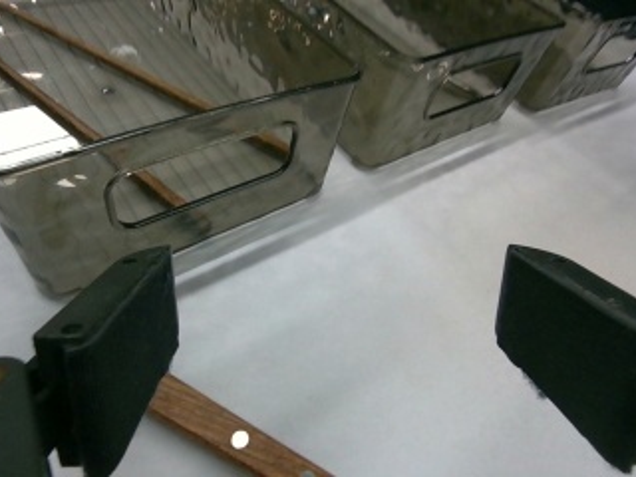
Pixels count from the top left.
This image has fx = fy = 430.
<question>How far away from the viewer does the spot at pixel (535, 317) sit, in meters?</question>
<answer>Roughly 0.085 m.</answer>
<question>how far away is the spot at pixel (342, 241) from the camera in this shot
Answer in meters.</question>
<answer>The spot at pixel (342, 241) sits about 0.231 m away.</answer>
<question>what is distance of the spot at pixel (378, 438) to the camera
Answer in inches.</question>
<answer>Roughly 6.7 in.</answer>
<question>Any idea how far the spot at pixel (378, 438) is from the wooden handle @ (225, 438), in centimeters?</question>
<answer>About 6.1 cm apart.</answer>
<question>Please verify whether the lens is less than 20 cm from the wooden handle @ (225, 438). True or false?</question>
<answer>True</answer>
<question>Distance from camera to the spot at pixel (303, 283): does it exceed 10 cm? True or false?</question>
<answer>True</answer>
